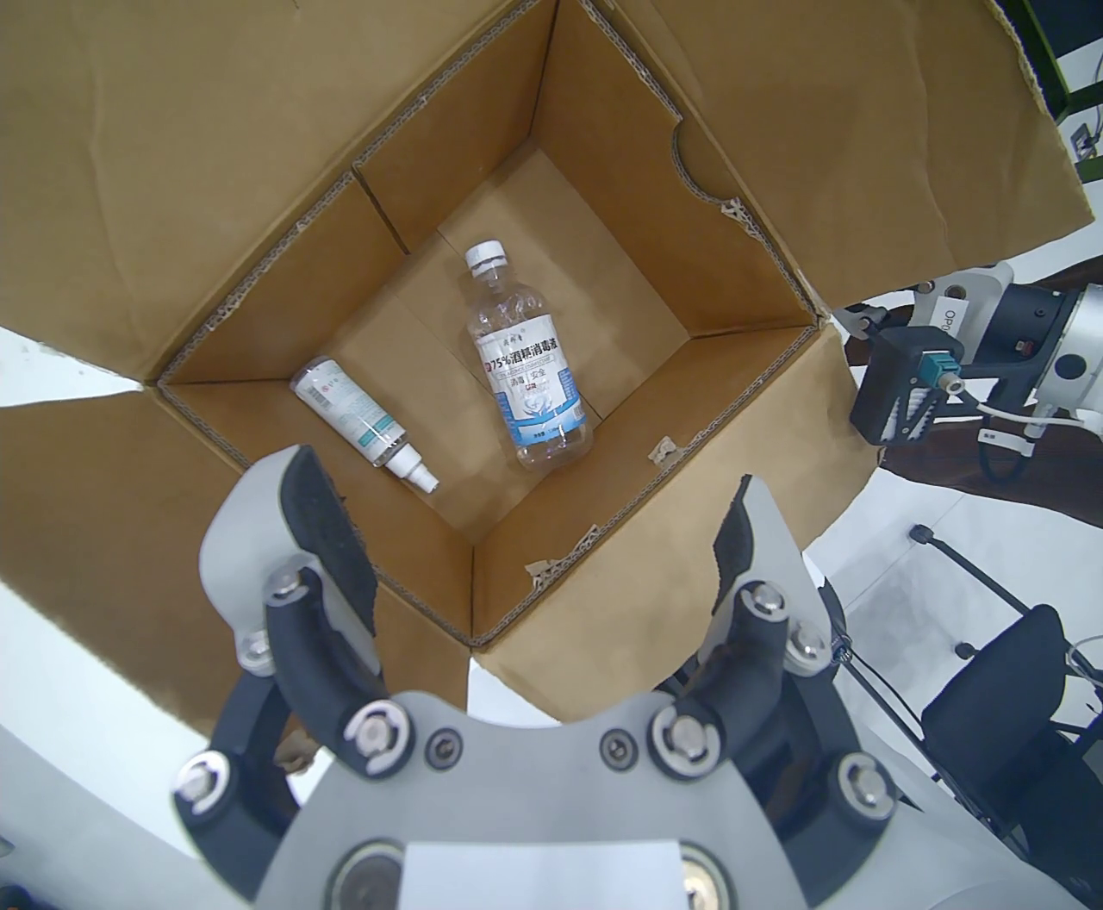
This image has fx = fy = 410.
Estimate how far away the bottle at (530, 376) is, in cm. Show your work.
True size ≈ 18.0 cm
Opposite edges: (479, 243), (563, 463)
Size in the image = √((563 - 479)² + (463 - 243)²) = 235 px
Distance from the camera = focal length × true size / size in the image = 410 × 18.0 / 235 = 31.4 cm
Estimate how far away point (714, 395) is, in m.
0.270
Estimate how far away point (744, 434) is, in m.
0.242
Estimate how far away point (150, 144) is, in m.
0.145
